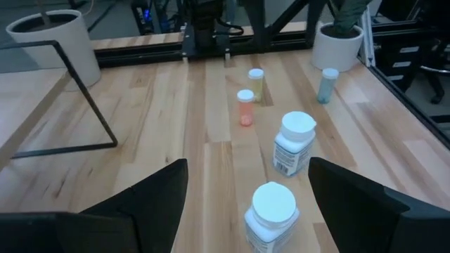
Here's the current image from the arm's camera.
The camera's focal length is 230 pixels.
Question: If a sonar at the camera pinged, whose echo would come back last, the small pale bottle at (246, 95) or the small white bottle at (272, 214)? Answer in JSON.
Answer: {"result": "the small pale bottle"}

Question: If the picture were mirrored top-to-bottom, would the small white bottle at (272, 214) then sit nearer the bottom edge than the small pale bottle at (246, 95)? Answer in JSON.
Answer: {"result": "no"}

Question: Treating the picture as a map oriented with south at the top, which is further south: the larger white cap at (299, 124) or the small white bottle at (272, 214)? Answer in JSON.
Answer: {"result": "the larger white cap"}

